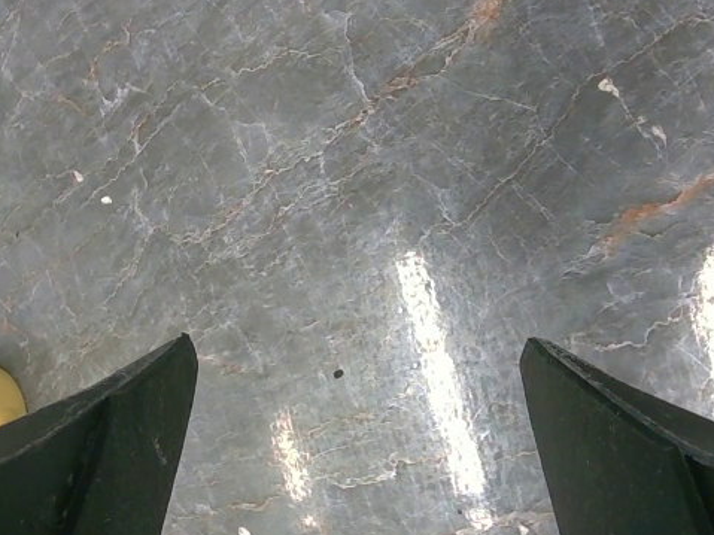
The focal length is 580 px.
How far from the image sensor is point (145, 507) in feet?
0.387

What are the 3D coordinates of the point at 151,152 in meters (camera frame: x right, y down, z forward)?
(-0.111, -0.062, 0.316)

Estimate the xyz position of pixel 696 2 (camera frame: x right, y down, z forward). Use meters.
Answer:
(0.117, -0.092, 0.198)

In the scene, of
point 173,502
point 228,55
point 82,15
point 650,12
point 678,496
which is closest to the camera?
point 678,496

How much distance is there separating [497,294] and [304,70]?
0.133 metres

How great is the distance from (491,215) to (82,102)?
0.795 feet

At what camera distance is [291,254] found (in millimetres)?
285

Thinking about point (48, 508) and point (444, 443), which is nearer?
point (48, 508)

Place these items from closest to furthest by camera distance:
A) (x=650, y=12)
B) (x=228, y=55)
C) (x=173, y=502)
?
(x=650, y=12)
(x=228, y=55)
(x=173, y=502)

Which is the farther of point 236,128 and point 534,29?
point 236,128

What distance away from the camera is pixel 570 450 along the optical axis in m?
0.114

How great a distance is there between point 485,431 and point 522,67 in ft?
0.501

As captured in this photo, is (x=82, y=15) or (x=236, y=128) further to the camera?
(x=82, y=15)

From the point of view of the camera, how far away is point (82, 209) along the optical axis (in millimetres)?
345

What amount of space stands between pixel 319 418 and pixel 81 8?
25.9 centimetres

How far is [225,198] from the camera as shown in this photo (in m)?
0.298

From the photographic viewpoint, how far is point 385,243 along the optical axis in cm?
26.3

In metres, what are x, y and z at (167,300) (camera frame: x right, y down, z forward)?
(-0.105, 0.018, 0.325)

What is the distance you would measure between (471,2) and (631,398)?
7.25 inches

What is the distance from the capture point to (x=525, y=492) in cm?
25.0

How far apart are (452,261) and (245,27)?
0.489 ft

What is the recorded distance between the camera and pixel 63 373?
1.228ft

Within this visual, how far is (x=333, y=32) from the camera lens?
259 millimetres
